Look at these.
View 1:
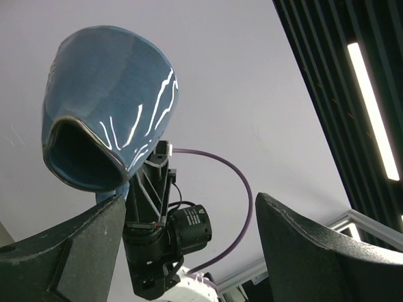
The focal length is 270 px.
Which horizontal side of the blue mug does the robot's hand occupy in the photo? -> Right
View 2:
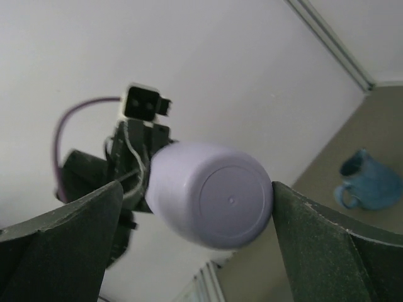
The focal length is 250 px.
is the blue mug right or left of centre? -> Right
